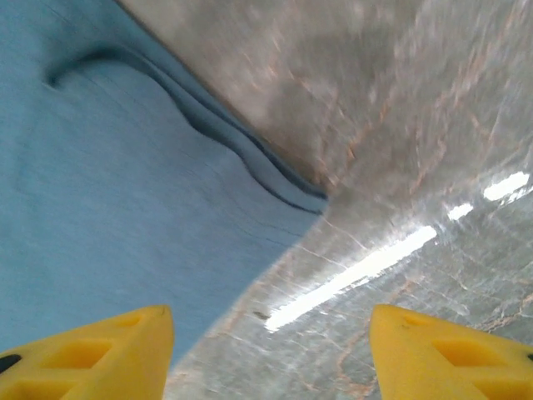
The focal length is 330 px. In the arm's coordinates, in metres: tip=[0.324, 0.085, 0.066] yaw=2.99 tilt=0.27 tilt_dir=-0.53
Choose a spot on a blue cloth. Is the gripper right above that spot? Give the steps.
Blue cloth: pixel (141, 197)
Spot straight below the gripper: (299, 243)
Offset right in the picture: about -0.070 m
Offset up in the picture: about 0.016 m
Picture right, in the arm's axes = (cos(yaw), sin(yaw)) = (cos(2.99), sin(2.99)) = (-0.989, 0.151)
Picture up, in the arm's axes = (-sin(yaw), cos(yaw)) = (-0.151, -0.989)
Move = offset right * picture right + offset up * picture up = -0.070 * (-0.989, 0.151) + 0.016 * (-0.151, -0.989) = (0.067, -0.026) m
Target = tip + move = (0.324, 0.085) + (0.067, -0.026) = (0.391, 0.059) m
Distance to move = sqrt(0.067^2 + (-0.026)^2) = 0.072 m
Lined up (within 0.02 m)? 0.072 >= 0.02, so no
